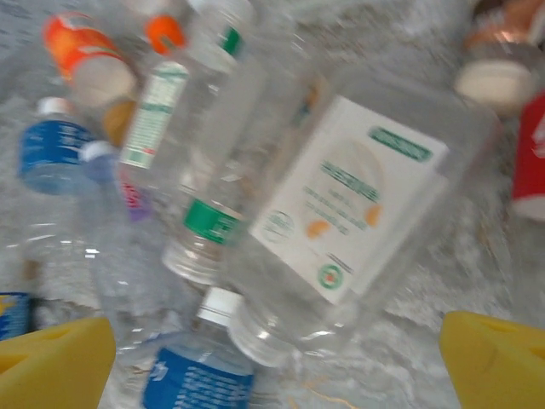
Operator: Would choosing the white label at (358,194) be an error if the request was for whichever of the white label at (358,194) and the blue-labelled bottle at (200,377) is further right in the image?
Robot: No.
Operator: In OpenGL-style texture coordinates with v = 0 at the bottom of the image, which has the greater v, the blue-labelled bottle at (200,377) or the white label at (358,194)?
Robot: The white label.
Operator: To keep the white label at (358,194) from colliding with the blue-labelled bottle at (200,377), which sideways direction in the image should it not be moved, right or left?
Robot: Left.
